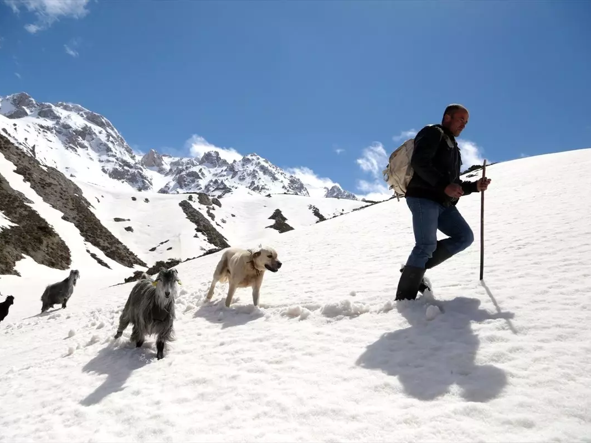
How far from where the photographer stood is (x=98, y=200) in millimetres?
77939

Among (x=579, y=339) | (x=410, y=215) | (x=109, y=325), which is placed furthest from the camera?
(x=410, y=215)

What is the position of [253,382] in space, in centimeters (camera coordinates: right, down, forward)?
(-56, 218, 461)

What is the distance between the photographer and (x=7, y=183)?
44728 millimetres

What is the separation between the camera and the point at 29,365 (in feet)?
24.4

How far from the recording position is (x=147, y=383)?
5237 millimetres

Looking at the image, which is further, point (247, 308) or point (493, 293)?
point (247, 308)

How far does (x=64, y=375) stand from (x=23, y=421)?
164cm

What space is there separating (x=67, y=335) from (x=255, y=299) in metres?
5.70

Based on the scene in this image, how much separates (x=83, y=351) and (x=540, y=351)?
27.8ft

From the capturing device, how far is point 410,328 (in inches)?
206

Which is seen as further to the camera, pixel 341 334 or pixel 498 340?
pixel 341 334

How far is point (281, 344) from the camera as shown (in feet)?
19.0

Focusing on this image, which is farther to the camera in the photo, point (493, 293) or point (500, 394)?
point (493, 293)

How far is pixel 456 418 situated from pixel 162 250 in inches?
2540

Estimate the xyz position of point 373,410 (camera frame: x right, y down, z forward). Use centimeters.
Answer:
(81, 196, 352)

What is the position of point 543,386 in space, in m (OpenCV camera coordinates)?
(2.46, 1.64, 3.39)

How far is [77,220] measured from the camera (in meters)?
54.0

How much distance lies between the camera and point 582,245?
7806mm

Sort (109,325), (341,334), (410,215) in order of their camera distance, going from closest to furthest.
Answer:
(341,334)
(109,325)
(410,215)

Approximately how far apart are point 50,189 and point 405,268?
2578 inches

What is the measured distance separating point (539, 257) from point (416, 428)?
6.45m

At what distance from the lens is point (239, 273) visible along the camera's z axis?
28.5 ft
